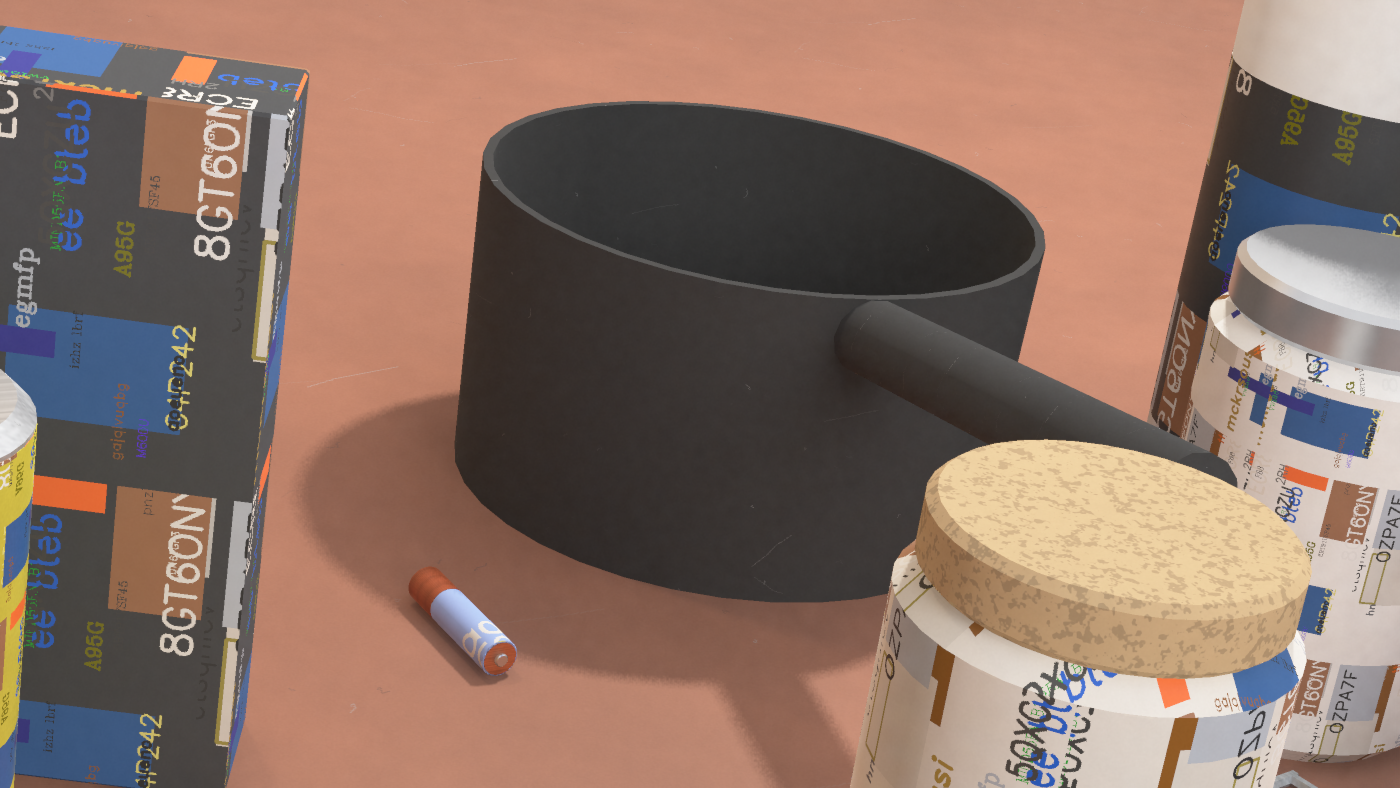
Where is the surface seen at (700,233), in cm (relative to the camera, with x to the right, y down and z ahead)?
(0.0, -5.3, 91.9)

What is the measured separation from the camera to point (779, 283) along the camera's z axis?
92.4 centimetres

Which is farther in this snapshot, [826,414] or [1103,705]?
[826,414]

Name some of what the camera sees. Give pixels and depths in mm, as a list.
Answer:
- pot (740, 380): 762 mm
- jar (1085, 628): 490 mm

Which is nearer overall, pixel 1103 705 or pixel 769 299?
pixel 1103 705

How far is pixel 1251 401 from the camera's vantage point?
2.369 feet

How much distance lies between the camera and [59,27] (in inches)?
47.18

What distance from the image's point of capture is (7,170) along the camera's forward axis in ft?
1.940

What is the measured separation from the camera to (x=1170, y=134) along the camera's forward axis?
4.294 feet

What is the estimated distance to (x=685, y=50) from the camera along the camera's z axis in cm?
131.6

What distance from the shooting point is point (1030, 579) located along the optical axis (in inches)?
19.38

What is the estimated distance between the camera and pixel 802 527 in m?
0.783

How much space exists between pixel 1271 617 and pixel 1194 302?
34.5 cm

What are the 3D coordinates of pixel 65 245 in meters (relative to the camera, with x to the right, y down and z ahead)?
(-0.137, -0.032, 0.598)

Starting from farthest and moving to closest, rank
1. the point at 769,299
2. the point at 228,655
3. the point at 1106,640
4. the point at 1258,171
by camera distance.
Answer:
the point at 1258,171 > the point at 769,299 > the point at 228,655 > the point at 1106,640

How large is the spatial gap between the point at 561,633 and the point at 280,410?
15.5 cm

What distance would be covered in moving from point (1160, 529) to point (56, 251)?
0.246 meters

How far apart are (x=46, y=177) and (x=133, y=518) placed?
0.267ft
